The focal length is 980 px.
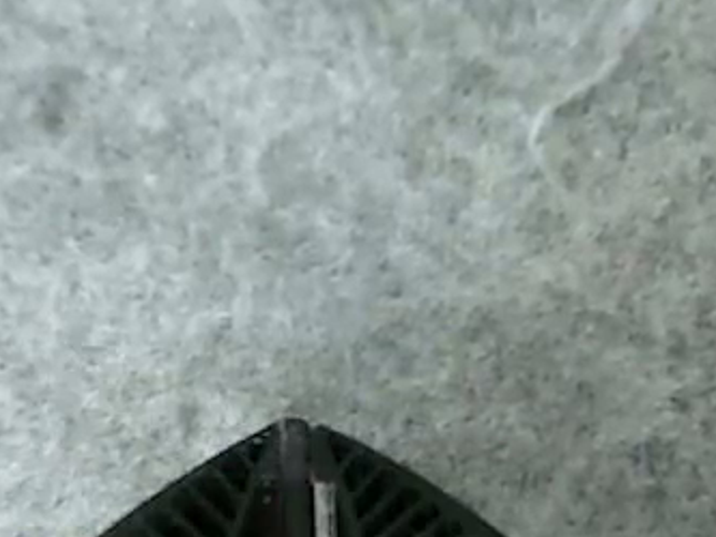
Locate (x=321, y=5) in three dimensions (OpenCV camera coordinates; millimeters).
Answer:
(-4, -30, 112)

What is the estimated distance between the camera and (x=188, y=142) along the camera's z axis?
0.114m

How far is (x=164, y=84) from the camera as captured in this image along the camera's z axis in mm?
112

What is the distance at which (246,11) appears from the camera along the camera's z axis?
0.364 feet

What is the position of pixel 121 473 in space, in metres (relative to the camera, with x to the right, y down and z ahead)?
(-0.030, 0.026, 0.123)

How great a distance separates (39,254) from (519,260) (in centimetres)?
5.8

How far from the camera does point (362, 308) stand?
120 millimetres

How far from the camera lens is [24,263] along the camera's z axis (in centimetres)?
11.6

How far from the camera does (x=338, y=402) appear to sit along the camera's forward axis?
0.403ft

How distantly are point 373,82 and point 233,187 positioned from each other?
20mm

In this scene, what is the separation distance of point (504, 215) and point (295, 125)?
0.090 feet

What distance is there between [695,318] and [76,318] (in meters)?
0.077

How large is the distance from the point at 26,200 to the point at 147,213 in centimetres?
1.4

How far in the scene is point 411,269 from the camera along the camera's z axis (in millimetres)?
119

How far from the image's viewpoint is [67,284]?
0.383 feet

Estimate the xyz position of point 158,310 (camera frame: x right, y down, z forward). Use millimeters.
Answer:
(-24, 5, 118)

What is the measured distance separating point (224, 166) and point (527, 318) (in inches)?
1.65

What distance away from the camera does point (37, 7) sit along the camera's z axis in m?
0.109
